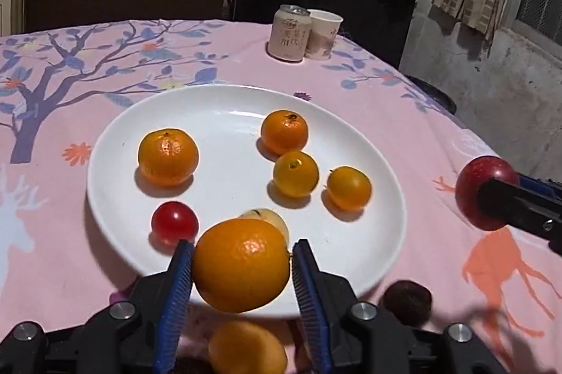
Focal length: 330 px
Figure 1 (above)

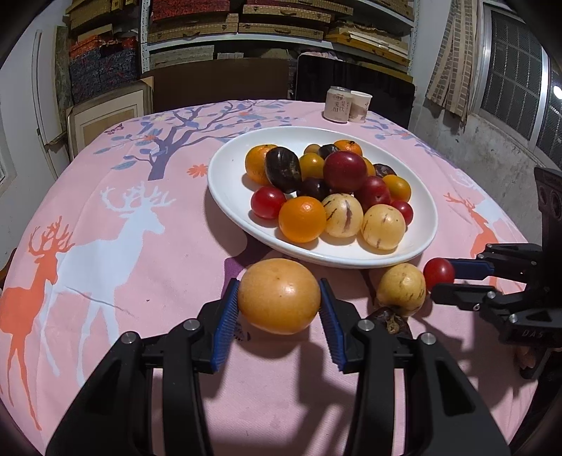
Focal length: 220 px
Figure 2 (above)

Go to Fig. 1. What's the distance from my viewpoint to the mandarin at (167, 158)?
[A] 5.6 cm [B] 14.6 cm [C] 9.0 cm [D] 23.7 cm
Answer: [D] 23.7 cm
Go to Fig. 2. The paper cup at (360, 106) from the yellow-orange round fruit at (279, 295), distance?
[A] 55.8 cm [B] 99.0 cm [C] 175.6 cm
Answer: [A] 55.8 cm
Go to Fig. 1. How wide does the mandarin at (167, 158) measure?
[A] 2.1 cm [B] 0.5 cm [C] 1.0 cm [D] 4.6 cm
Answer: [D] 4.6 cm
